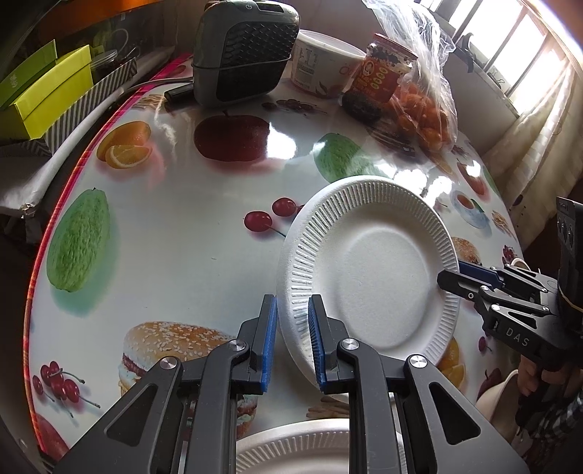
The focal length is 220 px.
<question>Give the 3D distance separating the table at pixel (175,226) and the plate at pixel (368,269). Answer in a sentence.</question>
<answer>distance from the table at pixel (175,226) to the plate at pixel (368,269) is roughly 14.3cm</answer>
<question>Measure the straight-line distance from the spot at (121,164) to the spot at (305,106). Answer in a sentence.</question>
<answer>The distance separating the spot at (121,164) and the spot at (305,106) is roughly 23.2cm.</answer>
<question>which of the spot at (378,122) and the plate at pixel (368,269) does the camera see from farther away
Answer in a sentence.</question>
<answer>Of the spot at (378,122) and the plate at pixel (368,269), the camera is farther from the spot at (378,122).</answer>
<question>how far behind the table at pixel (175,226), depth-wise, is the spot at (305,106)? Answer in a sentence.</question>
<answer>The spot at (305,106) is farther from the camera than the table at pixel (175,226) by 10.9cm.</answer>
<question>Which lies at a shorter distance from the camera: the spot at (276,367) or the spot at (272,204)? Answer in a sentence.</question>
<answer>Of the spot at (272,204) and the spot at (276,367), the one nearer the lens is the spot at (276,367).</answer>
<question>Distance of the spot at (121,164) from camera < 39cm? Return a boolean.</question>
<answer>true</answer>
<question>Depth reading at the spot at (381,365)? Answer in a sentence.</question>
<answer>Looking through the camera, the spot at (381,365) is about 6.4cm away.</answer>
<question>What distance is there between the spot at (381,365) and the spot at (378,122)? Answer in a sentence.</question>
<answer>The spot at (378,122) lies at a distance from the spot at (381,365) of about 34.1cm.</answer>
